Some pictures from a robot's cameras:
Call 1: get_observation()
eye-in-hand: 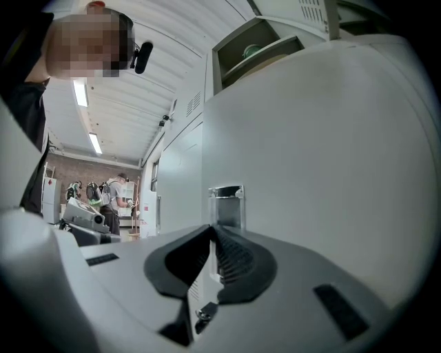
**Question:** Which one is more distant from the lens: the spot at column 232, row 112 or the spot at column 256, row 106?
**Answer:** spot at column 232, row 112

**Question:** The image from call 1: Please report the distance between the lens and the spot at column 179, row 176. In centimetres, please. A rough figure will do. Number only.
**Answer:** 24

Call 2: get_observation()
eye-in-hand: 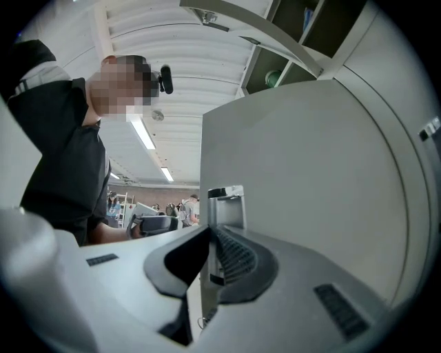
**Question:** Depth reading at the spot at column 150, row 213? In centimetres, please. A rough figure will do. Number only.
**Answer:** 23

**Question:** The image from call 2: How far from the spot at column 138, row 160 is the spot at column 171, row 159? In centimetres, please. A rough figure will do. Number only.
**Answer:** 109

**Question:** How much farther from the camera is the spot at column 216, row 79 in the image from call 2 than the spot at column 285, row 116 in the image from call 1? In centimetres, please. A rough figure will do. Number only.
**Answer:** 111

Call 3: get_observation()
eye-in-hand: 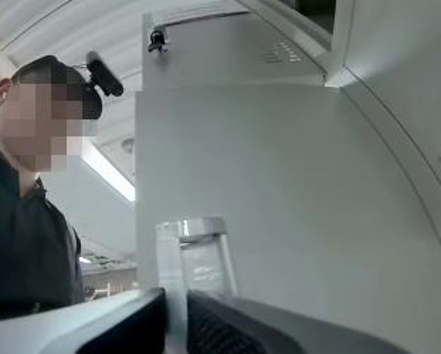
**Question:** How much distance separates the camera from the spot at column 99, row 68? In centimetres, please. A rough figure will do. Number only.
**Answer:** 32

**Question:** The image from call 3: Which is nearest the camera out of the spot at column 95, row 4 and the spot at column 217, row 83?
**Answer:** spot at column 217, row 83

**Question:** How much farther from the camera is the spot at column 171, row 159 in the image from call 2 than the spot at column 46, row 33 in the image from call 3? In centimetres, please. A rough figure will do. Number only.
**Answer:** 208

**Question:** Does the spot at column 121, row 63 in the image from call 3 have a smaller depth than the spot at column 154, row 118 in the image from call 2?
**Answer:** Nope.

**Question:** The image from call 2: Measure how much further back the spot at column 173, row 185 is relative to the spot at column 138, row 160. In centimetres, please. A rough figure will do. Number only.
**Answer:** 174

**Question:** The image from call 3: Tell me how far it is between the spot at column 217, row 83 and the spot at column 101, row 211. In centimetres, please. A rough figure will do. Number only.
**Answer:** 342

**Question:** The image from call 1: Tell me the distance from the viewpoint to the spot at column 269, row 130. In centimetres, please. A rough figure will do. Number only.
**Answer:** 11

